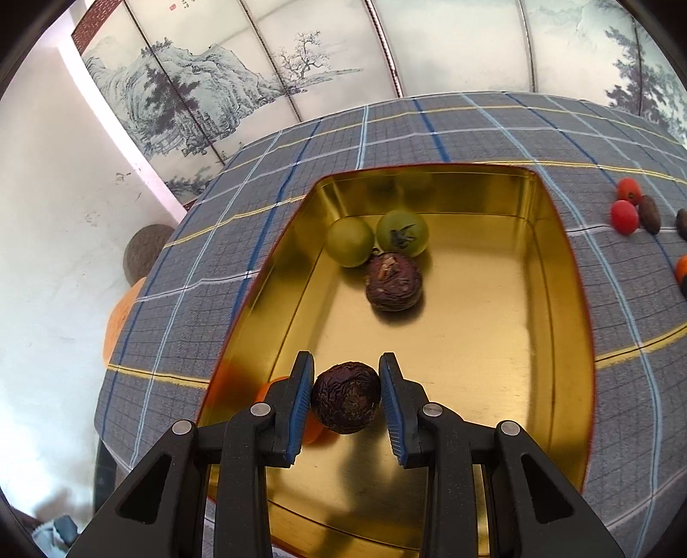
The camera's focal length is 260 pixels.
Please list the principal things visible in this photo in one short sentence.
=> The photo shows a black gripper, a golden tray, dark wrinkled balls, green, red and orange round items, a checked cloth and painted panels.
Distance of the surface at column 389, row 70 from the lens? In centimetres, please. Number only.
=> 62.9
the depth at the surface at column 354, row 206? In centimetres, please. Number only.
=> 22.3
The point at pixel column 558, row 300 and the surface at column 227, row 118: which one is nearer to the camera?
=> point at pixel column 558, row 300
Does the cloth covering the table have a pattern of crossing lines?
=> Yes, the cloth has a pattern of crossing lines.
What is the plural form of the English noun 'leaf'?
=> Leaves
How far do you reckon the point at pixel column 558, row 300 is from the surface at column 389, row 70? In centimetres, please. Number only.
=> 88.8
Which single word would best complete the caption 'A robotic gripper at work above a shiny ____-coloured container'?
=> Gold
